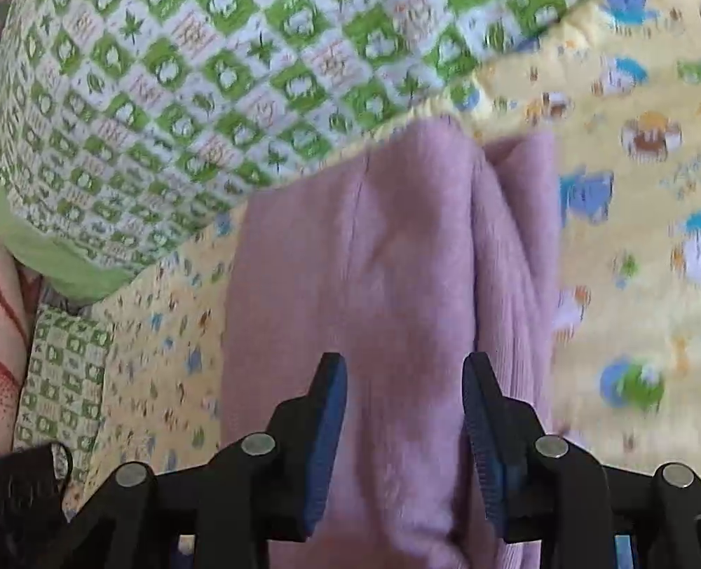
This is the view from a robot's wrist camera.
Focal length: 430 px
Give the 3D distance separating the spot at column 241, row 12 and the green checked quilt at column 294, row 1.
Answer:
That's roughly 4.3 cm.
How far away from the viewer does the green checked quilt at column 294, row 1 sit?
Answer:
It's about 25.3 cm away.
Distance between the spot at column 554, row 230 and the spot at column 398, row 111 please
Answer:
Roughly 18.6 cm.
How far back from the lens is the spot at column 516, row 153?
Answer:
About 19.8 cm from the camera.
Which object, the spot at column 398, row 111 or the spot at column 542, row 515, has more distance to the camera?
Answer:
The spot at column 398, row 111, I'd say.
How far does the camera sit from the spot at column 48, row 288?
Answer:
That's 81.8 cm.
